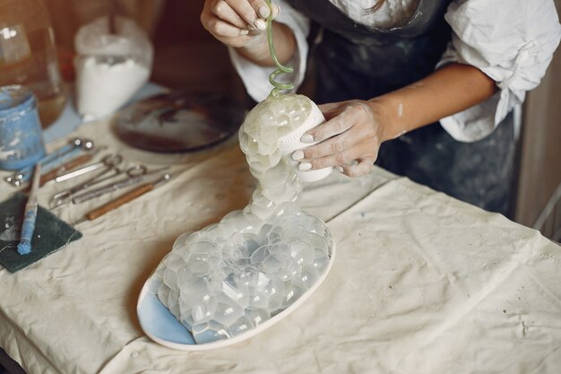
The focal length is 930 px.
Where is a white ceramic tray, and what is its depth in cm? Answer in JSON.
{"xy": [183, 336], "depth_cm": 116.3}
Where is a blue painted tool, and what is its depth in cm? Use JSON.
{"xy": [30, 214], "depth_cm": 137.0}
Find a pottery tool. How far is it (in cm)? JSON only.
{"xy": [123, 199], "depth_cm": 141.9}
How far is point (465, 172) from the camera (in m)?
1.631
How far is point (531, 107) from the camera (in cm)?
181.3
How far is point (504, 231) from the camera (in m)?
1.296
